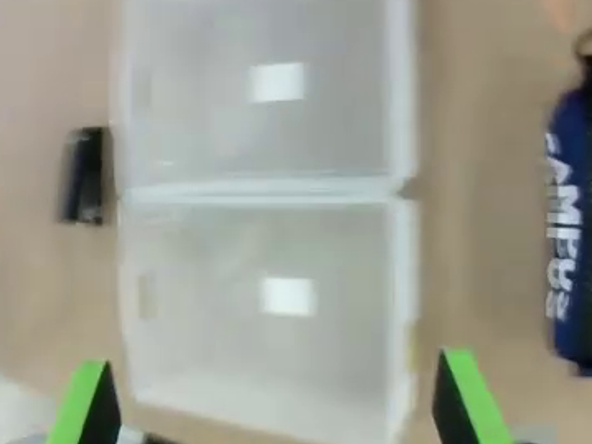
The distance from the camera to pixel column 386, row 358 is 536 millimeters.
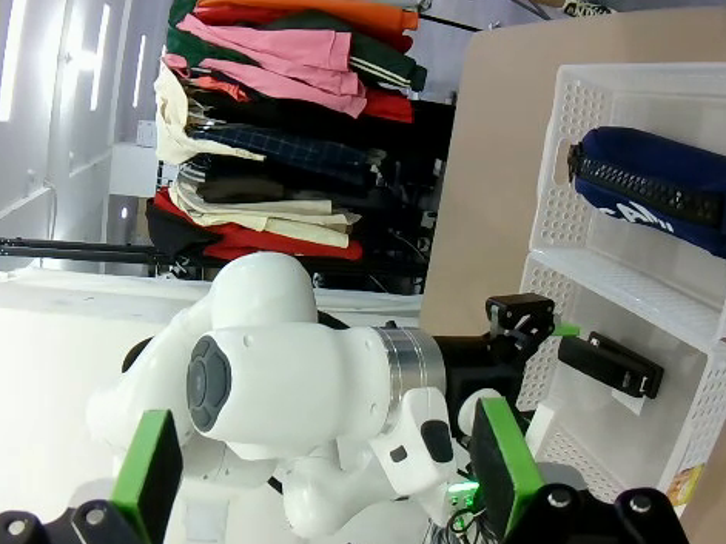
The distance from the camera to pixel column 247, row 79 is 1740 millimeters.
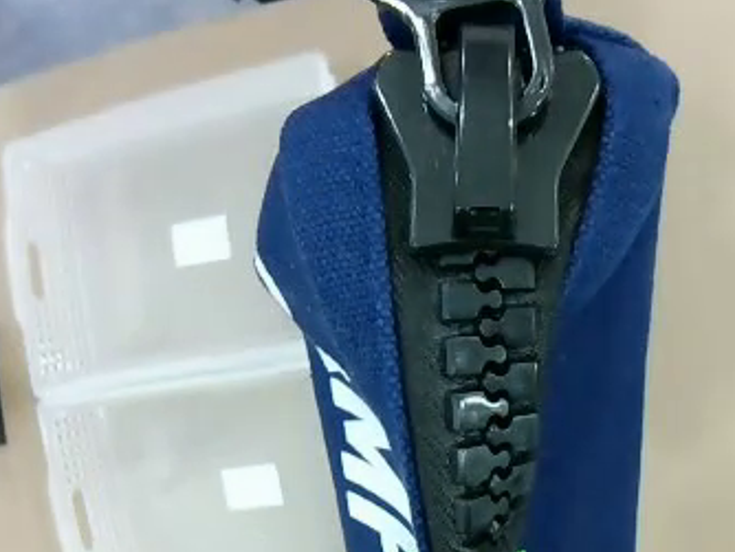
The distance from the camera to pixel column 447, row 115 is 106 millimeters.
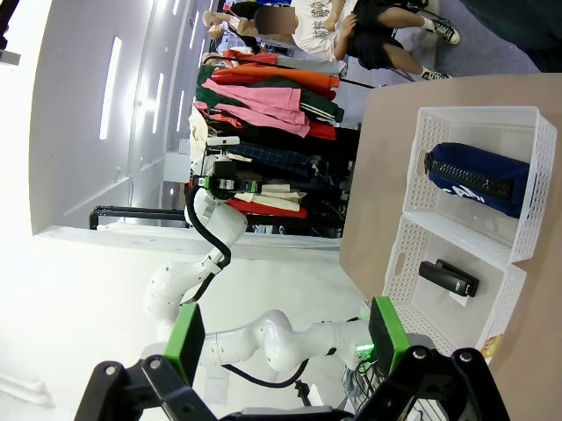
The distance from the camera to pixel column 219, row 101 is 1836 millimeters.
